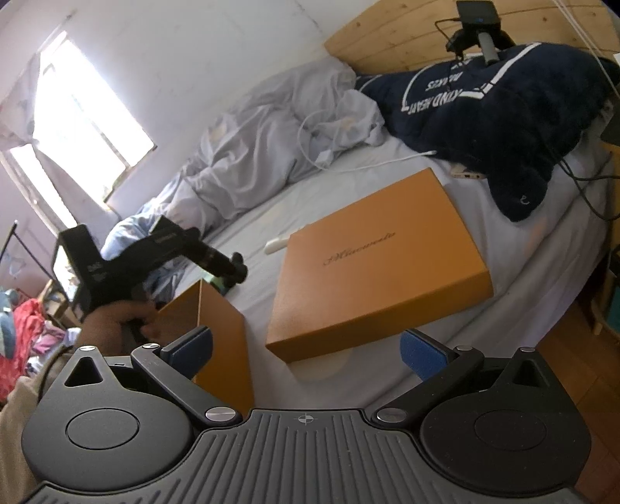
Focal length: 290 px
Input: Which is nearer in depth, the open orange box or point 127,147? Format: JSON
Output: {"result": "open orange box"}
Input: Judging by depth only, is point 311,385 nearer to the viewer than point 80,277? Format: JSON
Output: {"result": false}
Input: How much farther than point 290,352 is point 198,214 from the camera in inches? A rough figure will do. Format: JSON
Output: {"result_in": 24}
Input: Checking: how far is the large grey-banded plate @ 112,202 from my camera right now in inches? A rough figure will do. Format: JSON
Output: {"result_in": null}
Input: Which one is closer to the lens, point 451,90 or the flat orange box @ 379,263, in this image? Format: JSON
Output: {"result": "flat orange box @ 379,263"}
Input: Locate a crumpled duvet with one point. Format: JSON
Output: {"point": [270, 127]}
